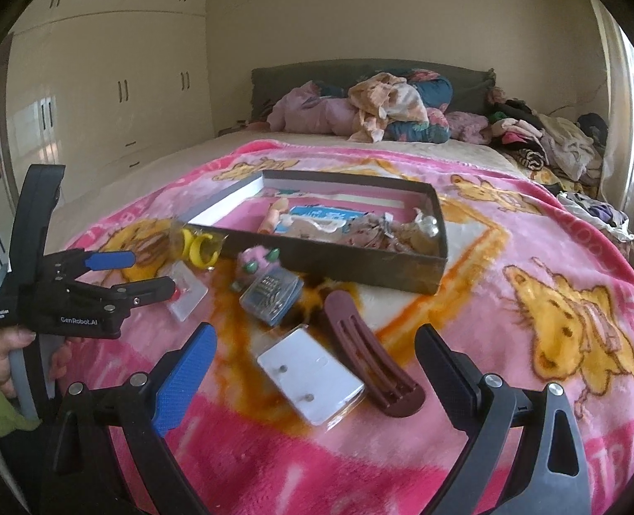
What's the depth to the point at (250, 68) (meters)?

2.083 m

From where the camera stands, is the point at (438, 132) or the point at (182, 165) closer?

the point at (182, 165)

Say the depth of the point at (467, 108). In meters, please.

1.434 m

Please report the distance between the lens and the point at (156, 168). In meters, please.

0.942 m

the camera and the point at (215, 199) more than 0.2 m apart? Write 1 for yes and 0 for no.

1

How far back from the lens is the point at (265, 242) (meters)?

0.238 m

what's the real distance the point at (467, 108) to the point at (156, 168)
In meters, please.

2.053 m

